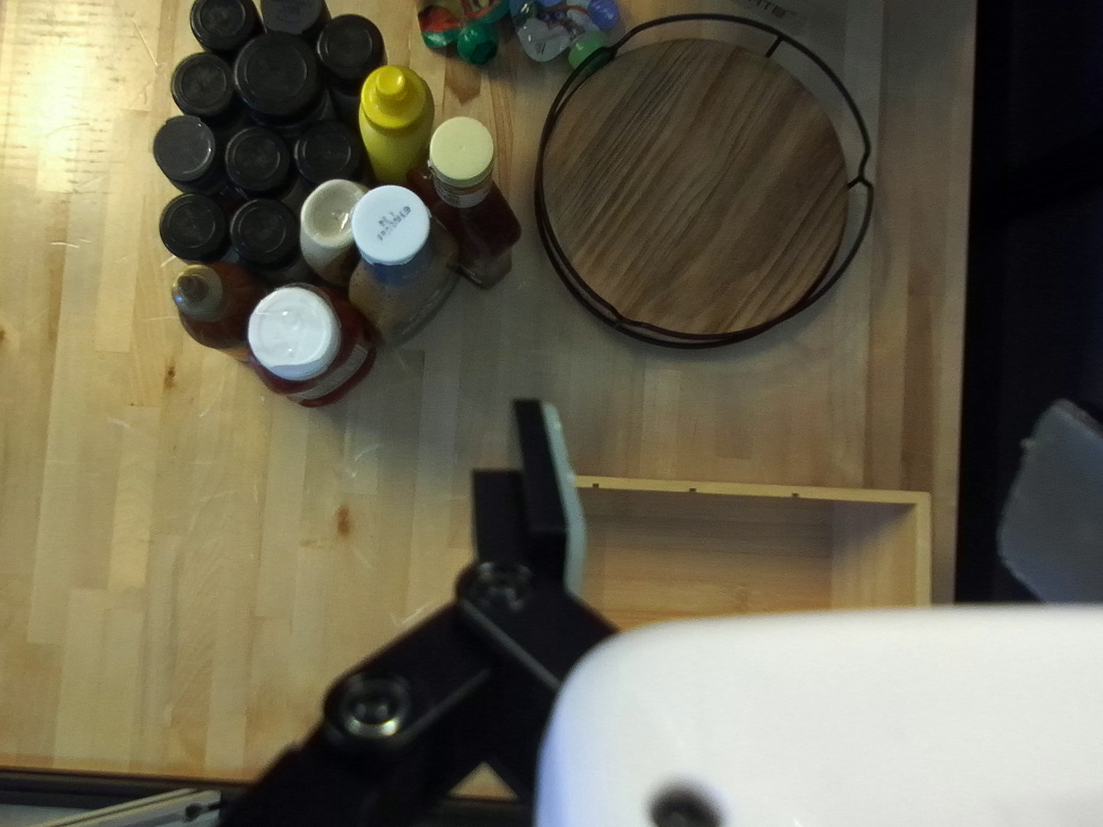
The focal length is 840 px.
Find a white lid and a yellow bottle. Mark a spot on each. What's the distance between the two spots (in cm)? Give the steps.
White lid: at (292, 325), depth ≈ 49.4 cm
Yellow bottle: at (394, 94), depth ≈ 50.0 cm
Gap across the image ≈ 15.0 cm
Depth gap = 50.0 - 49.4 = 0.6 cm
Total distance = sqrt(gap across the image^2 + depth gap^2) = sqrt(15.0^2 + 0.6^2) = 15.0 cm
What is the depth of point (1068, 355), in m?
0.748
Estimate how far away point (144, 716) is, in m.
0.630
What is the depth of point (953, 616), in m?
0.092
